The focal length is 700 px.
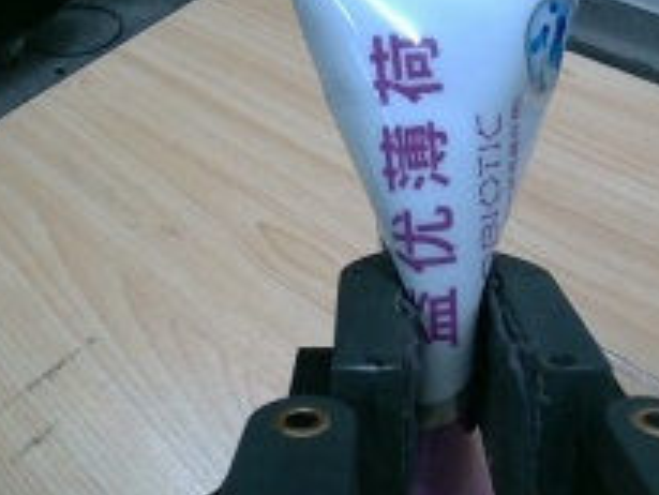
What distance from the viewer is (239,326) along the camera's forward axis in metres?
0.27

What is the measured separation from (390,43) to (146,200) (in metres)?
0.26

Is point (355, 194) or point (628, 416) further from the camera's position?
point (355, 194)

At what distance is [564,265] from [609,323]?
0.100 ft

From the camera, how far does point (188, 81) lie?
14.54 inches

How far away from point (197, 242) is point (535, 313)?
225 mm

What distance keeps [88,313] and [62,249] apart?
0.127ft

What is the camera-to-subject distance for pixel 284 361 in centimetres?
25.2

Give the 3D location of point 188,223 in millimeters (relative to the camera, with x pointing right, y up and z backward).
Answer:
(-59, 10, -303)

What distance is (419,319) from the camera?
0.289 ft

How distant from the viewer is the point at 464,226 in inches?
3.23

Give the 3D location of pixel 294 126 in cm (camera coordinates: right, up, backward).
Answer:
(-1.6, 5.7, -33.7)

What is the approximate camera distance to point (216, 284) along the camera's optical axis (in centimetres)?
27.9

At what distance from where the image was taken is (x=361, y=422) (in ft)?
0.25

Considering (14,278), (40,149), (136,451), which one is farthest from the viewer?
(40,149)

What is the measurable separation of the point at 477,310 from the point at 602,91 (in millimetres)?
280

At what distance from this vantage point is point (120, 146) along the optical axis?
1.121ft

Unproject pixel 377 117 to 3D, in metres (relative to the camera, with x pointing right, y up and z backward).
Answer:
(0.005, 0.014, -0.077)

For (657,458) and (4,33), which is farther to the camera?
(4,33)

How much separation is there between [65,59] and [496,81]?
1597 millimetres

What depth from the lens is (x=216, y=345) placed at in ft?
0.85

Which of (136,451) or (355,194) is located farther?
(355,194)

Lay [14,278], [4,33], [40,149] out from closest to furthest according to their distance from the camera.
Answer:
1. [14,278]
2. [40,149]
3. [4,33]
